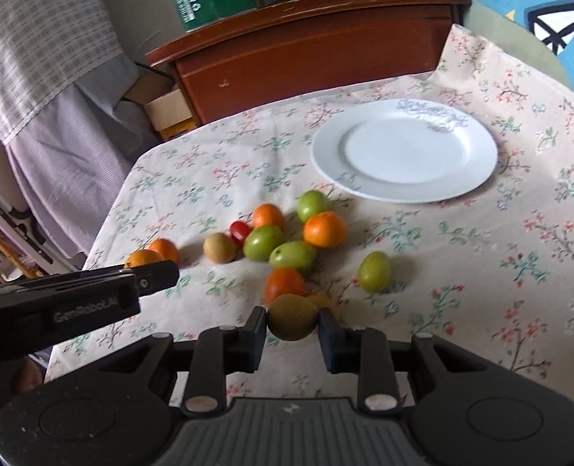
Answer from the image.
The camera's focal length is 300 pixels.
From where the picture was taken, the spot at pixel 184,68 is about 40.3 cm away.
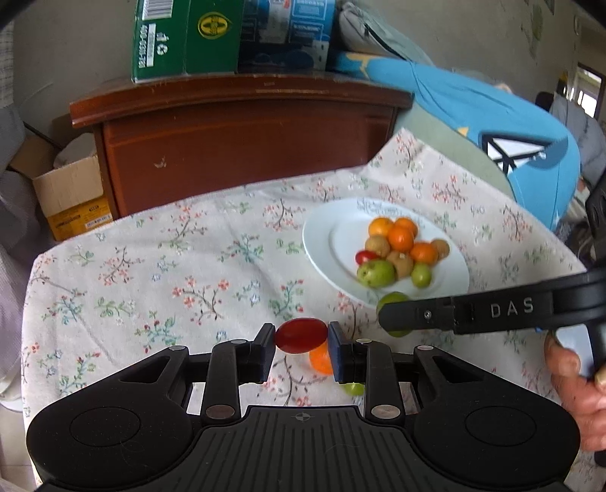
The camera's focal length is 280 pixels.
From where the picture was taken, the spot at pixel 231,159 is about 33.7 cm away.
